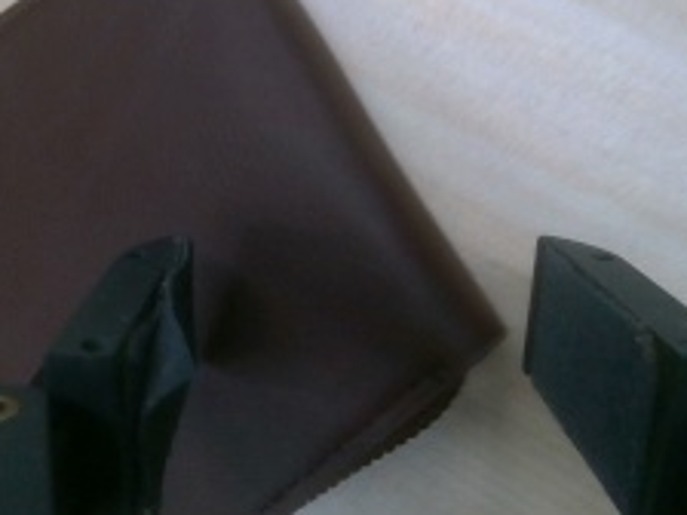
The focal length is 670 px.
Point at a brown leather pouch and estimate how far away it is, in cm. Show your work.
Position in the image: (145, 114)
Edge pixels: (16, 5), (330, 481)
Size in pixels = sqrt((330 - 16)^2 + (481 - 5)^2) = 570 px
Physical size: about 11.1 cm
Distance from the camera = focal length * physical size / size in pixels = 670 * 11.1 / 570 = 13.0 cm
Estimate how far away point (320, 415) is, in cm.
11.5
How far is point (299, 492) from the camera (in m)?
0.117
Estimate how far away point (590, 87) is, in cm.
12.2
